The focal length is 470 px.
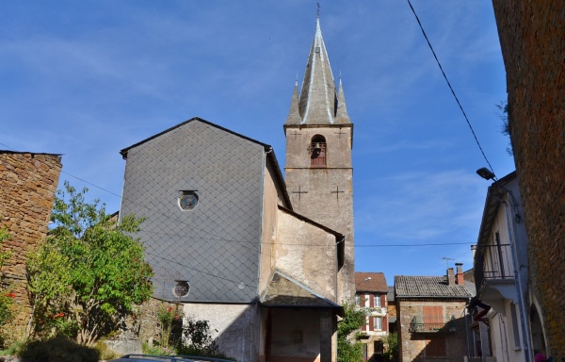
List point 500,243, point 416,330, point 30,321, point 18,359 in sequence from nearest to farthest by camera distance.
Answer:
point 18,359
point 30,321
point 500,243
point 416,330

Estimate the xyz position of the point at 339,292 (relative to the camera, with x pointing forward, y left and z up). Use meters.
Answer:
(26.33, -3.17, -6.20)

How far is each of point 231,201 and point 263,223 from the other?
1433 millimetres

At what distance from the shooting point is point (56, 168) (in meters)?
10.4

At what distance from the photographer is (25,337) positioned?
29.3 feet

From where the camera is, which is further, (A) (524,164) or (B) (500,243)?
(B) (500,243)

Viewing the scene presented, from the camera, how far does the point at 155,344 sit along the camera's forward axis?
14.1m

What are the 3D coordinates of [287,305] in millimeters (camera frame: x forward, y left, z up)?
(16344, -179, -4303)

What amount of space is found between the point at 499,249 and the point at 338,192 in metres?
14.9

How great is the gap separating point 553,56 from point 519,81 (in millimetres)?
2156

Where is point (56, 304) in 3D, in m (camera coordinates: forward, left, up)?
(10.65, 5.09, -2.78)

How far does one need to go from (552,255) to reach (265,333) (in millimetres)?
12982

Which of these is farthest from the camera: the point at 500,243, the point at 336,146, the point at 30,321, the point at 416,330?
the point at 416,330

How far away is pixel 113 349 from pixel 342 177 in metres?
20.8

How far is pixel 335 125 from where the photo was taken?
3138 cm

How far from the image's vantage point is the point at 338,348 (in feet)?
79.7

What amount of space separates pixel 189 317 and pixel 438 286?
1185 inches

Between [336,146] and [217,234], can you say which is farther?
[336,146]

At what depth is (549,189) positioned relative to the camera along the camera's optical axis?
19.0ft

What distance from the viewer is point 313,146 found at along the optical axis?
102ft

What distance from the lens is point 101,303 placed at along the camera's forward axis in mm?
11984

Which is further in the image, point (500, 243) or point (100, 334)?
point (500, 243)

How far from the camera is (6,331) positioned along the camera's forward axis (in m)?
8.64
